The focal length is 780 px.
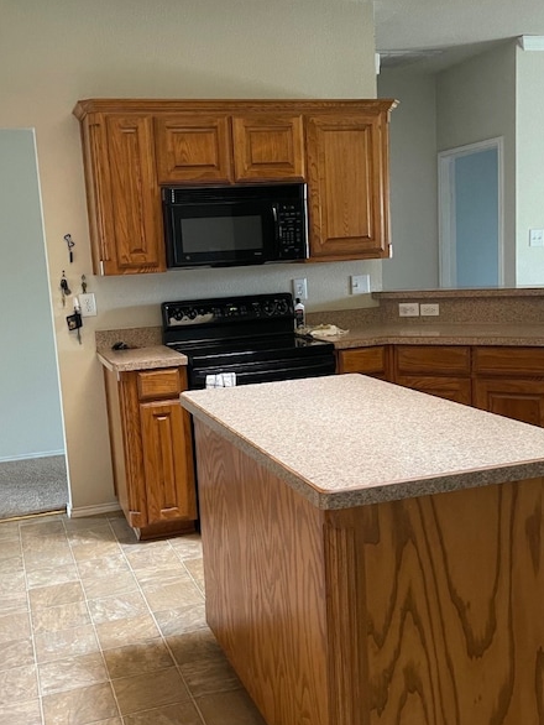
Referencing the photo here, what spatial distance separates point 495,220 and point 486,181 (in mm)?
322

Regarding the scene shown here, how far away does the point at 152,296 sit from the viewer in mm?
3950

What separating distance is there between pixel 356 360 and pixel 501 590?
224 cm

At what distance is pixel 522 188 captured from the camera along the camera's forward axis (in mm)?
5181

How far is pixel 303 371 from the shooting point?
3.71 meters

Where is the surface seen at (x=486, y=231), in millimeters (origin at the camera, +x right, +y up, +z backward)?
(1736, 1055, -6385)

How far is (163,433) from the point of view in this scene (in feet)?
11.6

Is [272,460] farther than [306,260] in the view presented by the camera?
No

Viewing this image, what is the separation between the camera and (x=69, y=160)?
12.3 ft

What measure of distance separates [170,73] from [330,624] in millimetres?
3061

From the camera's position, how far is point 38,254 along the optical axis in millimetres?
5072

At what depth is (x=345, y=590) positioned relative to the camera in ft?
5.07

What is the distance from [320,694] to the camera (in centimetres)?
167

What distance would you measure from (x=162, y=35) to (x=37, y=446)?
2754 mm

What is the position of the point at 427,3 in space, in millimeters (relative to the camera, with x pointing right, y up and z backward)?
(817, 1893, -4170)

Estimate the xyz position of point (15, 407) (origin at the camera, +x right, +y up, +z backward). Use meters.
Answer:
(-1.69, -0.30, -5.11)

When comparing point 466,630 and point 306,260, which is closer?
point 466,630

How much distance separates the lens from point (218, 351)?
12.3ft

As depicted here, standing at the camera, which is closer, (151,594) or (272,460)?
(272,460)

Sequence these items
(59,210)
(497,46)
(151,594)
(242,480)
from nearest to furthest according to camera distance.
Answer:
(242,480) → (151,594) → (59,210) → (497,46)

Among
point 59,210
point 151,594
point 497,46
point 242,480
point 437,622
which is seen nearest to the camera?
point 437,622

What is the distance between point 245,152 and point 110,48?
0.82m

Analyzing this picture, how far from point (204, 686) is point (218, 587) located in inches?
11.5
